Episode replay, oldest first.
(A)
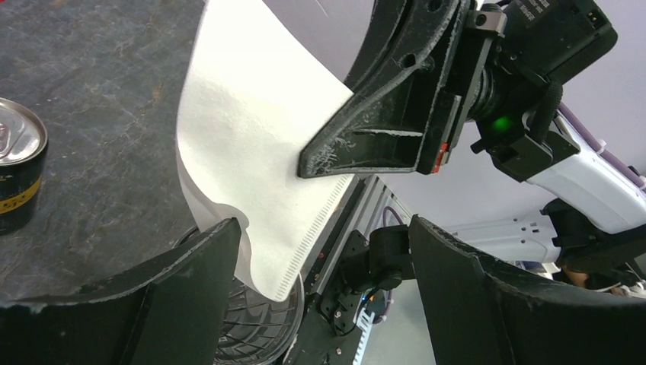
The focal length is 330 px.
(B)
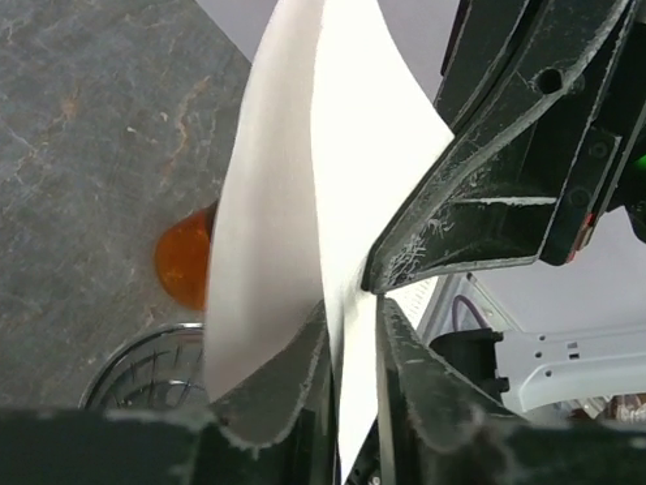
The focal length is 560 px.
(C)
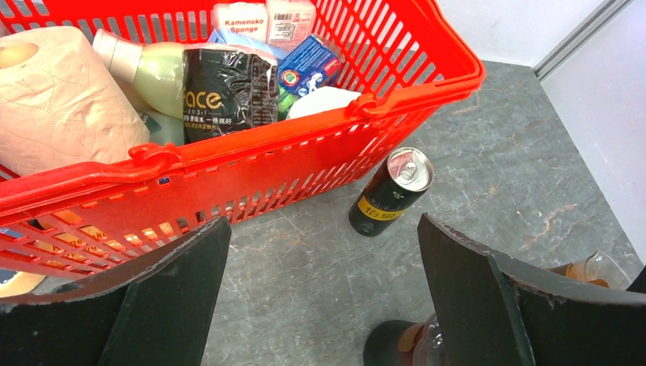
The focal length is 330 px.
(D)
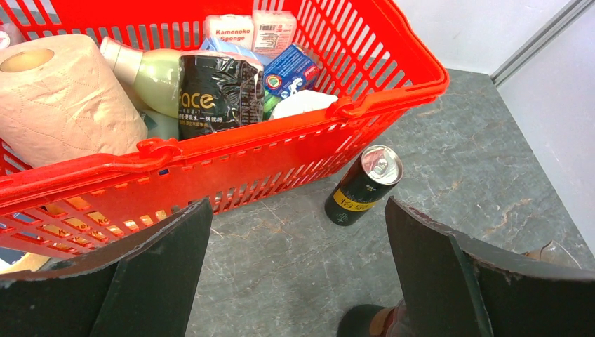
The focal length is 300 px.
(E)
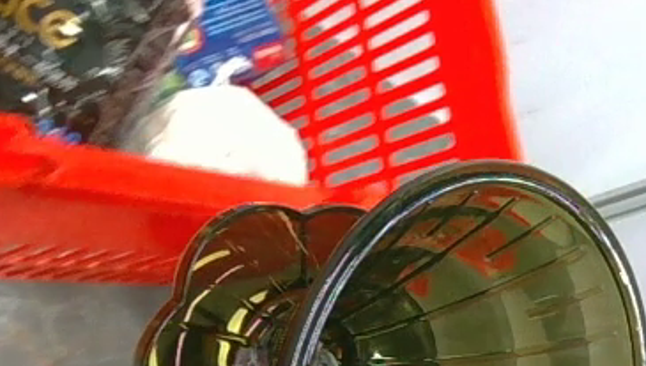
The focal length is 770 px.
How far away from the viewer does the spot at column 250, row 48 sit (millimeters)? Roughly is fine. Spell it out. Four hundred ninety-two millimetres.
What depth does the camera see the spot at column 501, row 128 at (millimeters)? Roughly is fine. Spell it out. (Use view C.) Six hundred fifty-six millimetres.
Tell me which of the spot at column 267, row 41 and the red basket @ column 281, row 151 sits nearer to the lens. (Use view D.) The red basket @ column 281, row 151.
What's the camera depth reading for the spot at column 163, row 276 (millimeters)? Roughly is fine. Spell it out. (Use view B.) Four hundred ninety-eight millimetres.
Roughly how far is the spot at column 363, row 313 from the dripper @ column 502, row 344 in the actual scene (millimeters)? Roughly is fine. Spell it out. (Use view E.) Thirty-six millimetres.
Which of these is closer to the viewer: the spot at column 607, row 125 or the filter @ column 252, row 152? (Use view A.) The filter @ column 252, row 152.
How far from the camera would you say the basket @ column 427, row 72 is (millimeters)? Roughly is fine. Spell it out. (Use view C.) Three hundred seventy-eight millimetres.
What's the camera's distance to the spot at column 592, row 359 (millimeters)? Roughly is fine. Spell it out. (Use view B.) Four hundred sixty-three millimetres.
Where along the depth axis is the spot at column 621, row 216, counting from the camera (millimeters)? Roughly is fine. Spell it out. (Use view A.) Three hundred sixty-three millimetres.
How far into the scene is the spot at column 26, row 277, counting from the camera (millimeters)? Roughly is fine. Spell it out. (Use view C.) Three hundred seventeen millimetres.
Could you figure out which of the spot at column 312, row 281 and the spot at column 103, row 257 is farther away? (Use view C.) The spot at column 312, row 281.
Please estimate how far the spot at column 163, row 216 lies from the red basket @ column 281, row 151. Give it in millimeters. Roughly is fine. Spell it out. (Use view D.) One hundred forty-nine millimetres.
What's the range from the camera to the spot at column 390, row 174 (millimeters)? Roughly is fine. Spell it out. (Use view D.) Three hundred fifty-eight millimetres.
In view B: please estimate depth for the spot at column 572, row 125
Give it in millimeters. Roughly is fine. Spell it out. One hundred eighty millimetres.
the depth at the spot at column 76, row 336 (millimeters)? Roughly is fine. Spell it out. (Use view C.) Fifty-eight millimetres.
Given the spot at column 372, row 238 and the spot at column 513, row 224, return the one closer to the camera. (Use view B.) The spot at column 372, row 238.
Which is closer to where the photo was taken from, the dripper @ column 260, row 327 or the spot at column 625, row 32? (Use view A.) The dripper @ column 260, row 327.
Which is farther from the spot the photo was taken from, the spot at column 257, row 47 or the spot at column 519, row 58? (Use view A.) The spot at column 519, row 58.
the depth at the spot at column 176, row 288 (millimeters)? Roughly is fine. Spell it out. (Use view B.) Four hundred ninety-six millimetres.
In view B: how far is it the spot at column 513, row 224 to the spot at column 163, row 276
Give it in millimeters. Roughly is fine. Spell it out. Three hundred sixty-seven millimetres.
